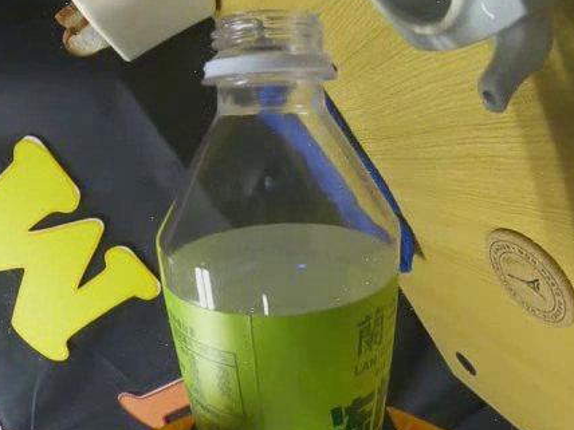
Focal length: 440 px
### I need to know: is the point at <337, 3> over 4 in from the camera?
Yes

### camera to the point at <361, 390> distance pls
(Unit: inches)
That's 3.7 in.

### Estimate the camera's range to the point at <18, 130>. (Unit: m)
It's about 0.530 m away.

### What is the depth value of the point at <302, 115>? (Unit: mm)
Around 96 mm.

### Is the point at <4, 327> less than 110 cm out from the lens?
Yes

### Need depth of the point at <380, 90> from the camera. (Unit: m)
I'd estimate 0.317 m.

